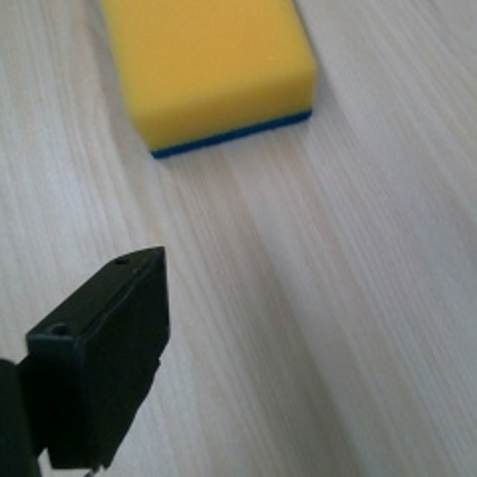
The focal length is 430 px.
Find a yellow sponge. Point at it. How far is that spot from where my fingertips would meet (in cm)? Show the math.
Where the fingertips would meet: at (323, 263), depth: about 11.2 cm
Yellow sponge: at (211, 54), depth: about 15.5 cm
Forward = object depth - fingertip depth = 15.5 - 11.2 = 4.3 cm
Right of the fingertips: about -3.7 cm
Down from the fingertips: about -7.3 cm
Distance = sqrt(forward^2 + right^2 + down^2) = sqrt(4.3^2 + (-3.7)^2 + (-7.3)^2) = 9.2 cm
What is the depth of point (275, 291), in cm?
16.9
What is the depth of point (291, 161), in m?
0.18
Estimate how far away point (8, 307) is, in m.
0.16
